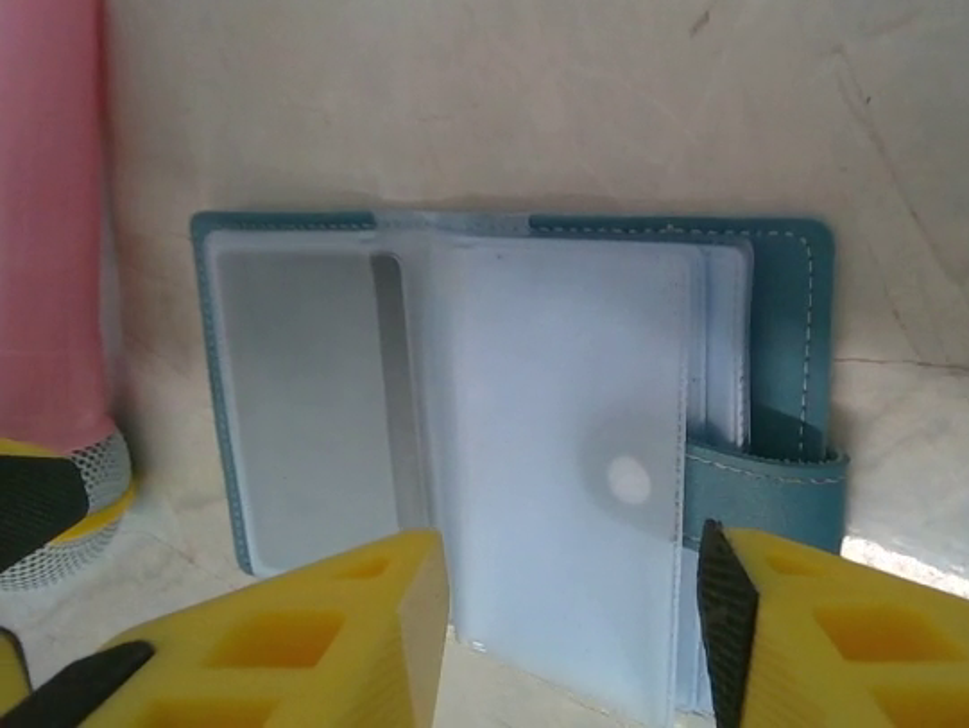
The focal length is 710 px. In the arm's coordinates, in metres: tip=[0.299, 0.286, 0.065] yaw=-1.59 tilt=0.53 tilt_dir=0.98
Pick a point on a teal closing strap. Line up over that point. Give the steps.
Teal closing strap: at (785, 499)
Going straight down, the gripper lands at: (673, 454)
Offset right in the picture: about 0.020 m
Offset up in the picture: about -0.005 m
Picture right, in the arm's axes = (cos(yaw), sin(yaw)) = (cos(-1.59), sin(-1.59)) = (-0.019, -1.000)
Picture up, in the arm's axes = (-sin(yaw), cos(yaw)) = (1.000, -0.019)
Move = offset right * picture right + offset up * picture up = 0.020 * (-0.019, -1.000) + (-0.005) * (1.000, -0.019) = (-0.005, -0.020) m
Goal = tip + move = (0.299, 0.286) + (-0.005, -0.020) = (0.294, 0.266) m
Distance to move = sqrt((-0.005)^2 + (-0.020)^2) = 0.021 m
Lined up to begin with (within 0.02 m)? 0.021 >= 0.02, so no
